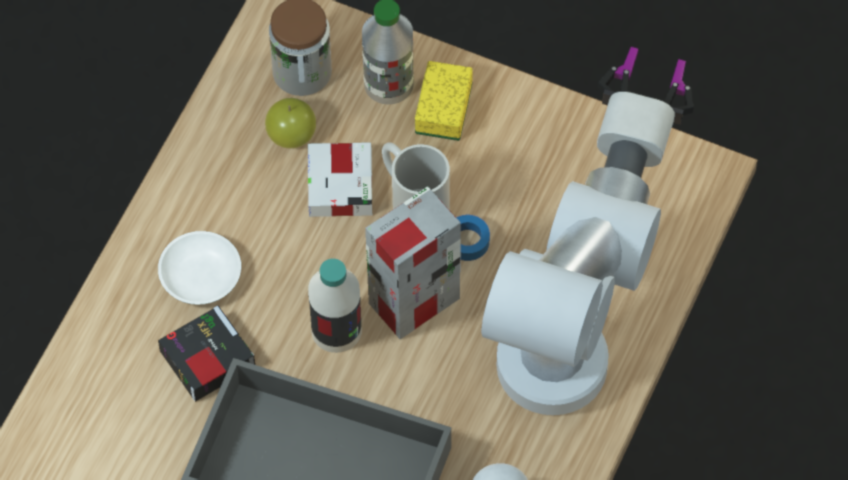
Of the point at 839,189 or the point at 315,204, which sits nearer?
the point at 315,204

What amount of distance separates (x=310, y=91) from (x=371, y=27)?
143mm

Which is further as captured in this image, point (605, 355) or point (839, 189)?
point (839, 189)

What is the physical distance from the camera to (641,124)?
3.61 meters

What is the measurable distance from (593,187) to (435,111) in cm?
28.0

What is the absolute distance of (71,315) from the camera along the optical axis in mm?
3661

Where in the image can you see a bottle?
[335,307]

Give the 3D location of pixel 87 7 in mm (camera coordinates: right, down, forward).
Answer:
(-525, -363, 4873)

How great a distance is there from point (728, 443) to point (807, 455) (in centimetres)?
11.4

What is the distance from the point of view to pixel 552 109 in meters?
3.80

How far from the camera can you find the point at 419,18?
15.943 ft

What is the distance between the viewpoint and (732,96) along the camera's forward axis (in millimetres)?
4786

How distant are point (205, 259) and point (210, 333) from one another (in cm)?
11.6

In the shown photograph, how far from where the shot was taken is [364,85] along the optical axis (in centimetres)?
380.6

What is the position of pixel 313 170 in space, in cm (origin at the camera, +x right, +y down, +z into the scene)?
(-13.2, -8.3, 372.4)

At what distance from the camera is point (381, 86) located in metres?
3.77

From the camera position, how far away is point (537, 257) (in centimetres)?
347.5
